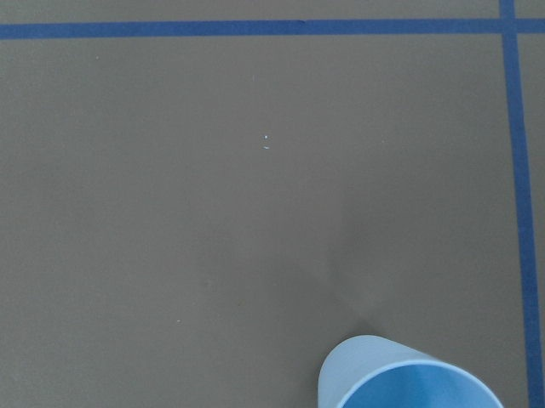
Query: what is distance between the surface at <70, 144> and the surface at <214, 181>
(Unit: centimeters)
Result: 9.3 cm
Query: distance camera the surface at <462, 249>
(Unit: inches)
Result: 9.6 in
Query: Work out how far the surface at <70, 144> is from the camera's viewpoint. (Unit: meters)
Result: 0.246 m
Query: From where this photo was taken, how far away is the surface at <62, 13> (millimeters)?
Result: 252 mm
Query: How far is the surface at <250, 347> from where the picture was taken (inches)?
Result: 9.4 in
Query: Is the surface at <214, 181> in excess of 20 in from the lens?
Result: no
